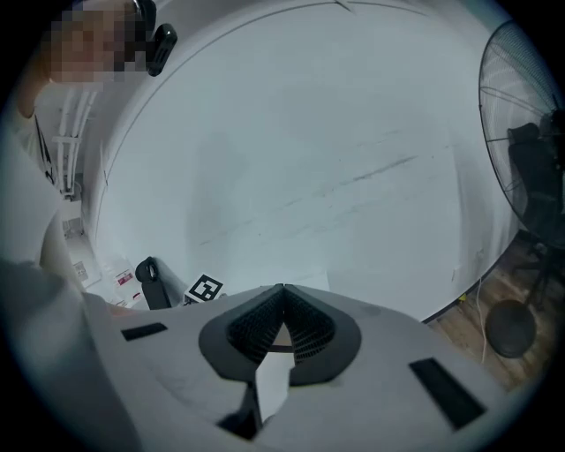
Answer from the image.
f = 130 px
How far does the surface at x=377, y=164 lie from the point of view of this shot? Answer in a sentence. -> The depth of the surface at x=377, y=164 is 0.415 metres.
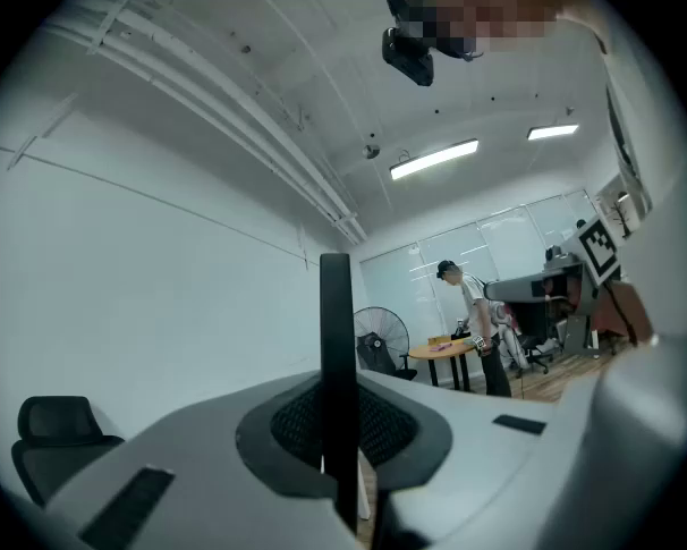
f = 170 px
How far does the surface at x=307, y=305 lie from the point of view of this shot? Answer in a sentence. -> The depth of the surface at x=307, y=305 is 1.855 metres.
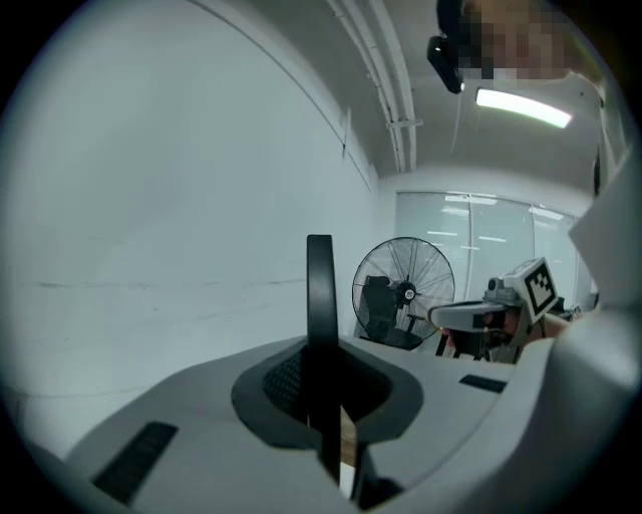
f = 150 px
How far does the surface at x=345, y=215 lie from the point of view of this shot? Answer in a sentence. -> The depth of the surface at x=345, y=215 is 1.275 metres.
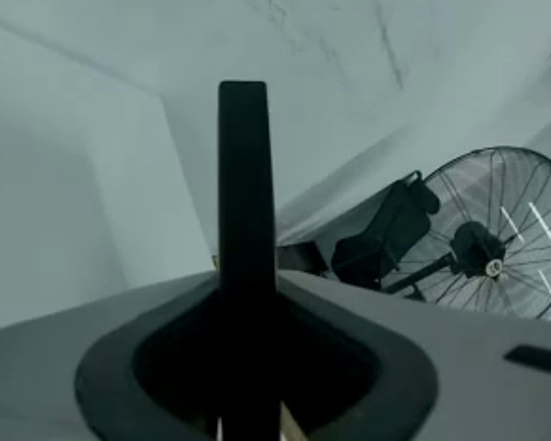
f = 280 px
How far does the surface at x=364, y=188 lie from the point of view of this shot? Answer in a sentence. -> The depth of the surface at x=364, y=188 is 1.620 metres.
